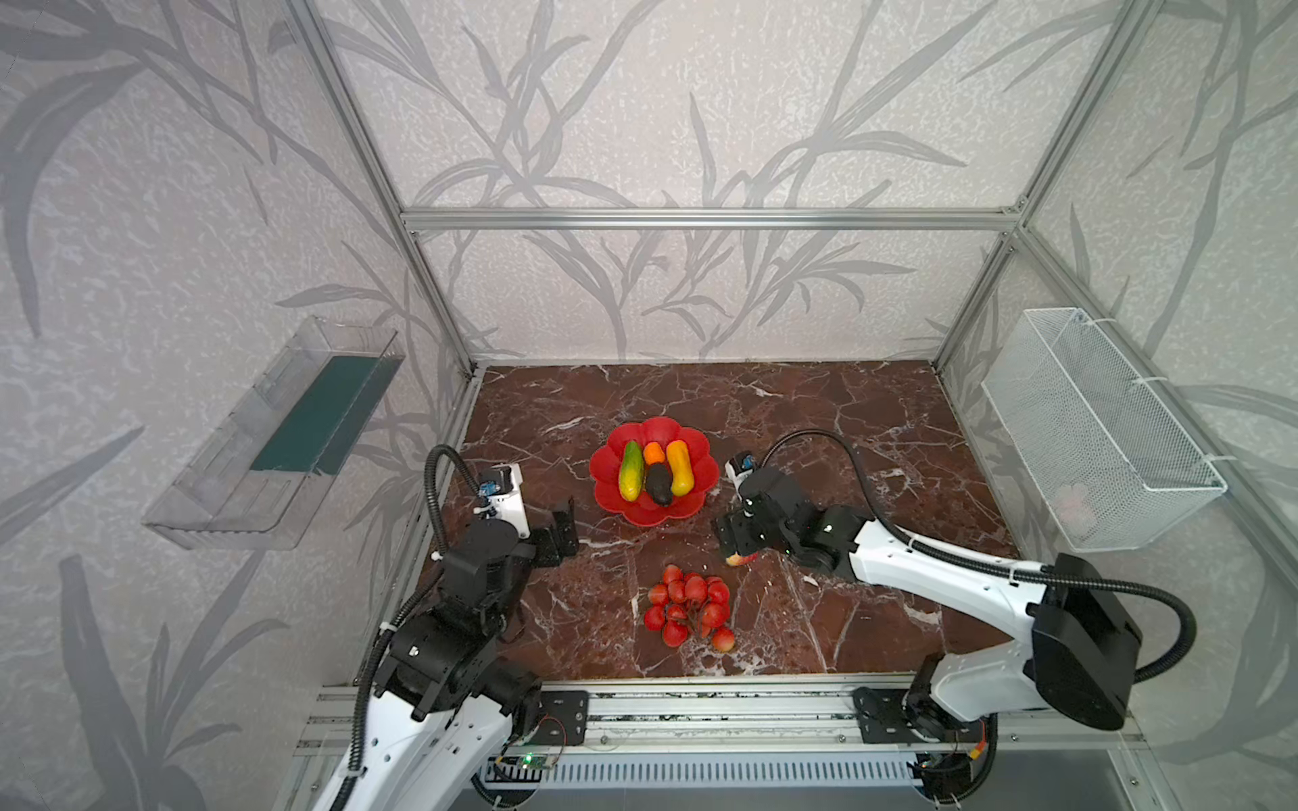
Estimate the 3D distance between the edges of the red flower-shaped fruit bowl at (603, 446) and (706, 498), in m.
0.237
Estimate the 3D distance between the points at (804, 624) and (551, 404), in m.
0.707
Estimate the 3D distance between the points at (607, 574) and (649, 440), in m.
0.291
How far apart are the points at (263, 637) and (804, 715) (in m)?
0.785
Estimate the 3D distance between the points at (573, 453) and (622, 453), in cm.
12.0
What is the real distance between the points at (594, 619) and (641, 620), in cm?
8.2
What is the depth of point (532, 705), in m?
0.665
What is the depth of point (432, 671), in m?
0.461
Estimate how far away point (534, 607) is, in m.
0.866
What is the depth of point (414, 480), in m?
1.053
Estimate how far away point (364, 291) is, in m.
0.891
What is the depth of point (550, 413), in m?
1.142
